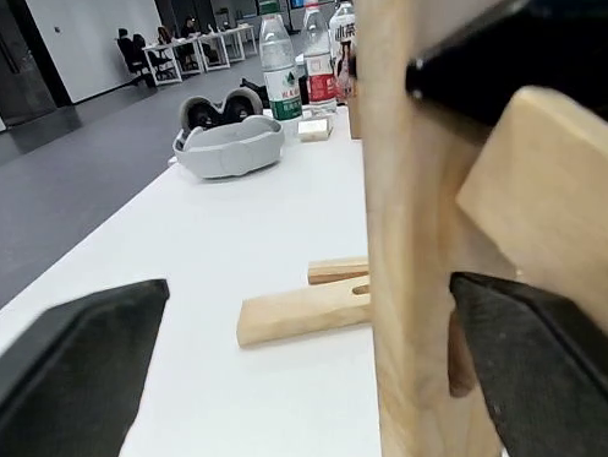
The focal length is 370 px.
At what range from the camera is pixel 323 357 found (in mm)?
279

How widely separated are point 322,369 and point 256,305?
0.081 m

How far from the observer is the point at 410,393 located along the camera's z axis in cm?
10.7

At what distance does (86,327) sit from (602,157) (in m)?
0.093

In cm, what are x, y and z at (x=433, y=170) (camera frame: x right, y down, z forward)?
(3.0, -1.3, 9.0)

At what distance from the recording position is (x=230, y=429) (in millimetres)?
232

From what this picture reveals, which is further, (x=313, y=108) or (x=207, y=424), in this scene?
(x=313, y=108)

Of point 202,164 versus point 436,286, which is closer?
point 436,286

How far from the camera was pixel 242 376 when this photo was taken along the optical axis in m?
0.270

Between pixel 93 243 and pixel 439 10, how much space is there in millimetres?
523

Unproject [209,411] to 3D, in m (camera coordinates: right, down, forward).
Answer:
(-0.067, 0.129, 0.246)

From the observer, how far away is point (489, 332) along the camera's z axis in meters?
0.082

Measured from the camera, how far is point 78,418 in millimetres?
58

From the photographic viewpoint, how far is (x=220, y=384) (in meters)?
0.266

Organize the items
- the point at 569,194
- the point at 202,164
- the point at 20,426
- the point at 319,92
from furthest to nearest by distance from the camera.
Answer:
the point at 319,92 > the point at 202,164 > the point at 569,194 > the point at 20,426

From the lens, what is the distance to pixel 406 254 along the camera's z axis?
0.096 meters

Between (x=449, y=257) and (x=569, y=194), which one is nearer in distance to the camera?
(x=569, y=194)

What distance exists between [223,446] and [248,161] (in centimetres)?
49.9

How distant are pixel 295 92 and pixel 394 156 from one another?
878 mm

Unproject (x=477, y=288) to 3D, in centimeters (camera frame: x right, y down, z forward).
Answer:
(3.9, 1.4, 8.5)

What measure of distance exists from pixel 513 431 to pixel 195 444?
8.41 inches

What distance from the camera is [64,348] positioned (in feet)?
0.189

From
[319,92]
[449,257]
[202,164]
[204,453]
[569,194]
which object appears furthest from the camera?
[319,92]
